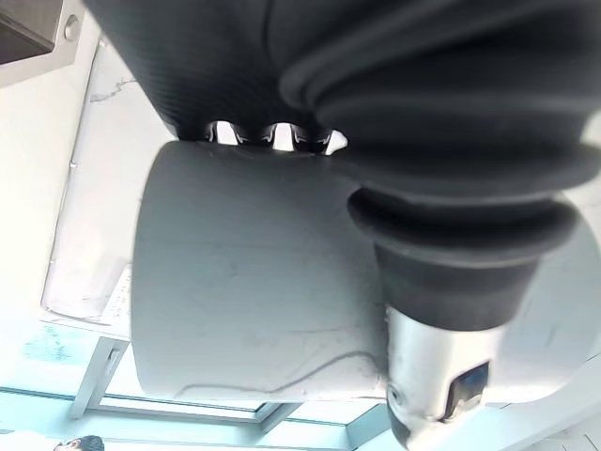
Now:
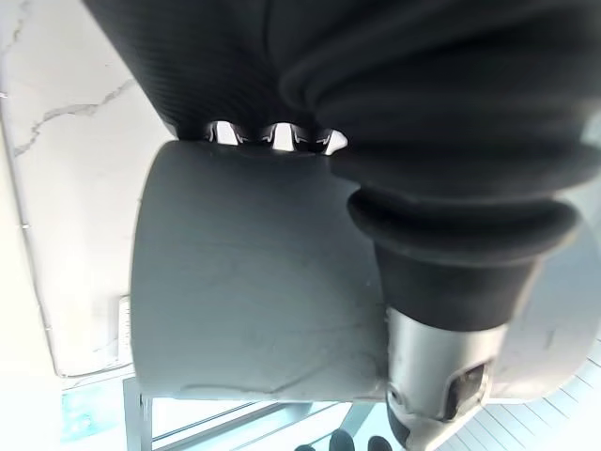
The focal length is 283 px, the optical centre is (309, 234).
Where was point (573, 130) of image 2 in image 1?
on the gripper
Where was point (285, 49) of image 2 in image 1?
on the gripper
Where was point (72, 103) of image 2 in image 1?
hidden
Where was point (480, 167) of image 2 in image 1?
on the gripper
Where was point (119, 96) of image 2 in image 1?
hidden
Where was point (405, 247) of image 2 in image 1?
on the gripper
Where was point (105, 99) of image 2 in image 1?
hidden
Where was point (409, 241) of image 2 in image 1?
on the gripper
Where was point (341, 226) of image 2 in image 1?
moved
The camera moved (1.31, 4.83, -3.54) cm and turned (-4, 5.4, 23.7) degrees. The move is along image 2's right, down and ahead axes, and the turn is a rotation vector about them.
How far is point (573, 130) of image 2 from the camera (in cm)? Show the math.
Same point in image 1: it moves with the camera, so can't triangulate
Depth ≈ 4.5 cm
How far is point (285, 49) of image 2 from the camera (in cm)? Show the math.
Same point in image 1: it moves with the camera, so can't triangulate
Depth ≈ 5.3 cm
